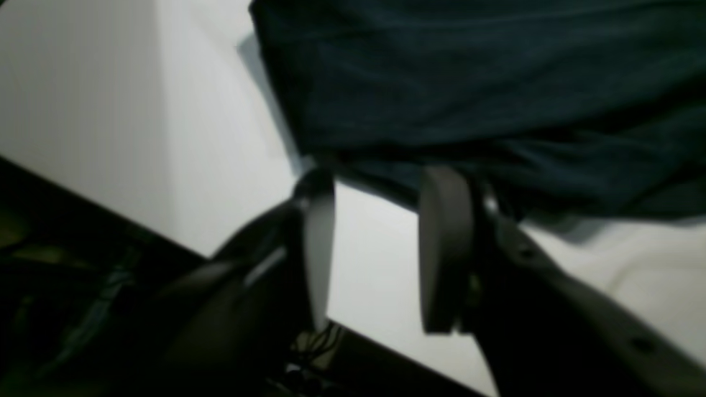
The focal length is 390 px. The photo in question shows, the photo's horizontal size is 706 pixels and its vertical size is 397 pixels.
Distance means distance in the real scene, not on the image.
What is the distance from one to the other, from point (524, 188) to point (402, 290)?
0.09 m

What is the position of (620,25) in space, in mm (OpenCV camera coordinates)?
(157, -102, 221)

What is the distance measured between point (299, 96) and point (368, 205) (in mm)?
71

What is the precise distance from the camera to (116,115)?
23.2cm

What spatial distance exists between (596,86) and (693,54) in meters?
0.07

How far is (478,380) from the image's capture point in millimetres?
186

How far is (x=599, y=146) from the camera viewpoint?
0.21 meters

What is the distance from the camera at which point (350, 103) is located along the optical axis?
0.22 metres

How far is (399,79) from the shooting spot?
0.22 meters

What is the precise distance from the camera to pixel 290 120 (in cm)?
22.3

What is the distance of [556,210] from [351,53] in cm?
14.3

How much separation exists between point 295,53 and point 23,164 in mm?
158

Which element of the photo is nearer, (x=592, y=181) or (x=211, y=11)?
(x=592, y=181)

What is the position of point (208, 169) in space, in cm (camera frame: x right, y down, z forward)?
(-7.8, -1.6, 22.1)

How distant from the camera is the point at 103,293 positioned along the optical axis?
86.2 cm

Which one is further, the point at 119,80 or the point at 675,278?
the point at 119,80

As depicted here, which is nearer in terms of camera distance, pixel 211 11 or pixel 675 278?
pixel 675 278

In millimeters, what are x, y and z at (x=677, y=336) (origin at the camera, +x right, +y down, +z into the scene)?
(170, 72, 188)

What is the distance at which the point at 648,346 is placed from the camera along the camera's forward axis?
54 millimetres

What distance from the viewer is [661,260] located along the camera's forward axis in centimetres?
20.1

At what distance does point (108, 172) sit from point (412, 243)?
16.8 centimetres
